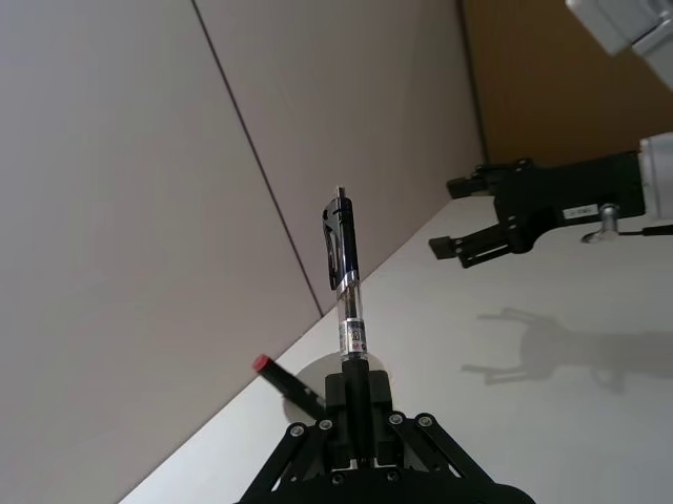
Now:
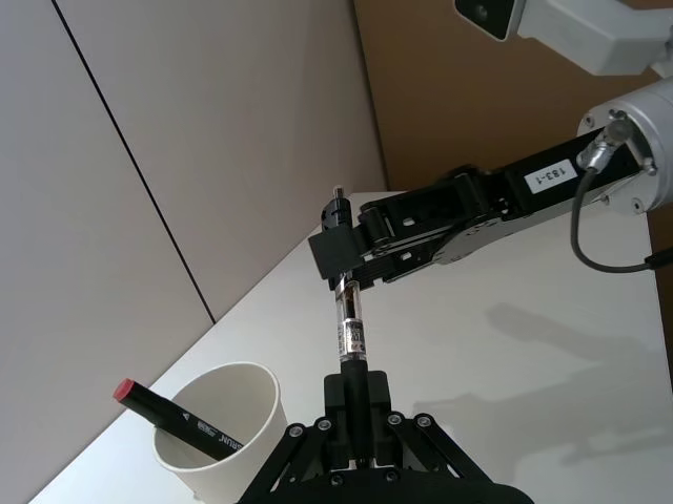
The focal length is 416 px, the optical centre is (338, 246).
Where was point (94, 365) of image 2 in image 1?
[225, 343]
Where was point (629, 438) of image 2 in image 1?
out of view
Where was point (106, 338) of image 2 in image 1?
[235, 320]
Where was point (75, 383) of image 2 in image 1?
[210, 356]
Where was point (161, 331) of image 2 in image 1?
[278, 318]
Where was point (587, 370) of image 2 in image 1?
out of view
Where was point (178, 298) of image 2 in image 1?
[293, 290]
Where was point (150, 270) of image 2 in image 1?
[272, 264]
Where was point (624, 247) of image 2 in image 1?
out of view
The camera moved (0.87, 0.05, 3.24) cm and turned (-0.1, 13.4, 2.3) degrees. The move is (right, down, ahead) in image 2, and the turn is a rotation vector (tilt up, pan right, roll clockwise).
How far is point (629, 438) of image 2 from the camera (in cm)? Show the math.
In image 1: out of view, so can't triangulate
Depth by eye ≈ 32.6 cm
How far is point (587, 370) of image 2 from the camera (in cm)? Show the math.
In image 1: out of view, so can't triangulate
Depth by eye ≈ 38.9 cm
